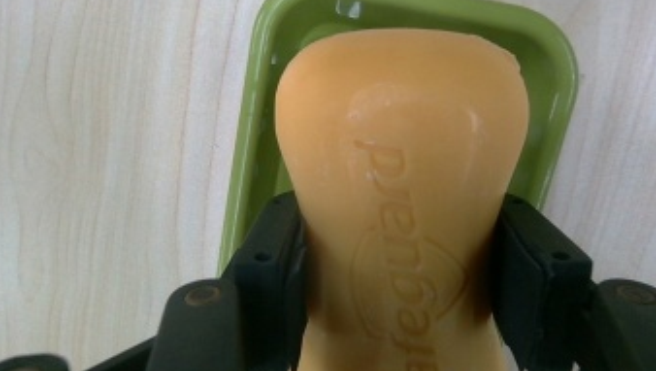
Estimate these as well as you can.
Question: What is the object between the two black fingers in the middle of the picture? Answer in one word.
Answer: Soap

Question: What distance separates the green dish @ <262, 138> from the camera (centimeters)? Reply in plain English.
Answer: It's 12.8 cm away.

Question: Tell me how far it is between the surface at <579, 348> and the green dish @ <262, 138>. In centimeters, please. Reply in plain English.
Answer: 9.6 cm or so.

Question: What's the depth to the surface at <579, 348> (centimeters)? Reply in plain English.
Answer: Around 6.9 cm.

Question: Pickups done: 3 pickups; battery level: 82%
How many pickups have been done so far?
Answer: 3 pickups

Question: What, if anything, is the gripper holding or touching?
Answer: The gripper has its fingers against the sides of an orange bar of soap.

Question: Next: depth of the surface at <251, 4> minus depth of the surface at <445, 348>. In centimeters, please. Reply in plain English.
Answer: 7.3 cm.

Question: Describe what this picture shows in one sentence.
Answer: A black gripper is around an orange bar of soap over a green dish on a light wood-grain surface.

